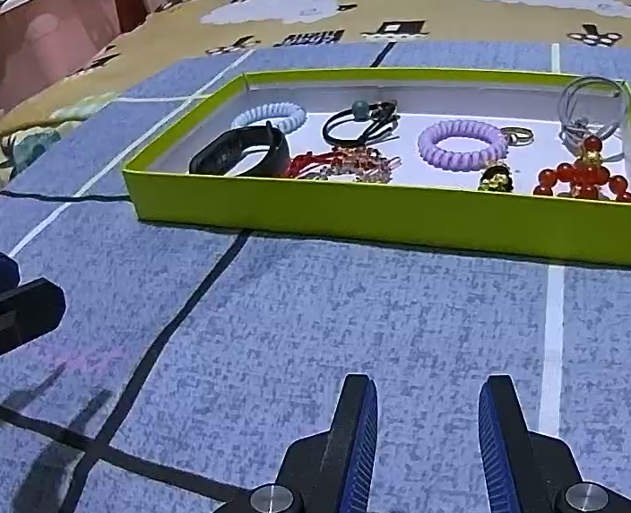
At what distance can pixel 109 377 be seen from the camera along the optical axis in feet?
0.72

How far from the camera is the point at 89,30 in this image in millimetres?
1143

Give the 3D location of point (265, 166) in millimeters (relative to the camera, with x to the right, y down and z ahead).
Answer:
(-29, -51, 315)

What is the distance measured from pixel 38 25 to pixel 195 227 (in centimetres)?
100.1

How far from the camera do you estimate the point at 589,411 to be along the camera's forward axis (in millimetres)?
164

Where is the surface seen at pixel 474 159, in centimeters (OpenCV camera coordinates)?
(8.6, -5.4, 29.1)

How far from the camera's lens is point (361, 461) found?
0.10 meters

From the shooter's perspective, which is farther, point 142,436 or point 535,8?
point 535,8

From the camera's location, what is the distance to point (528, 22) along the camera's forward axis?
76.0cm

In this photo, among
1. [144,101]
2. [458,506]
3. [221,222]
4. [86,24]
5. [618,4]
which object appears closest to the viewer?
[458,506]

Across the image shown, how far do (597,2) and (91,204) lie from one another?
93.5 centimetres

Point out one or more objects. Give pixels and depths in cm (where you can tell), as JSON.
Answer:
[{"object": "purple coil tie", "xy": [462, 143]}, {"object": "black wristband", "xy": [240, 152], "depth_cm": 35.5}, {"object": "clear bangle", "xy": [594, 102]}, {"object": "shallow lime-green box", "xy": [393, 214], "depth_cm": 24.6}]

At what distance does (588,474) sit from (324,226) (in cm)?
16.5

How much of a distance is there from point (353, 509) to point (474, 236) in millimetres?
171

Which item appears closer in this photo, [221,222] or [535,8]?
[221,222]

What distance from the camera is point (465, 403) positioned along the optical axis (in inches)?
7.09

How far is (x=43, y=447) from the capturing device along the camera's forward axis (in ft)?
0.64

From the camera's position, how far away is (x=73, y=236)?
0.33 meters
